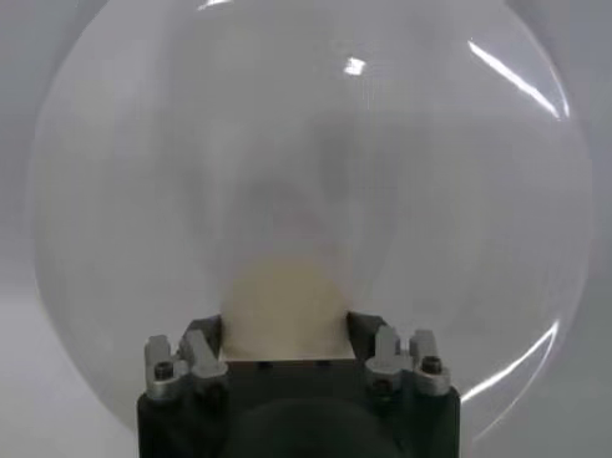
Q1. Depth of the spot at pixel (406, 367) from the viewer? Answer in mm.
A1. Somewhere near 161 mm.

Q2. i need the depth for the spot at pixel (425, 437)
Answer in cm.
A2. Looks like 12.8 cm.

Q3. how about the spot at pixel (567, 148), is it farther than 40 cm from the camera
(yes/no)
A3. no

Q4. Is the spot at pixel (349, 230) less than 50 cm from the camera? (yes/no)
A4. yes

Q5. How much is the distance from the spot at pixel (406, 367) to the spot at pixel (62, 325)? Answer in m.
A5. Roughly 0.182 m.

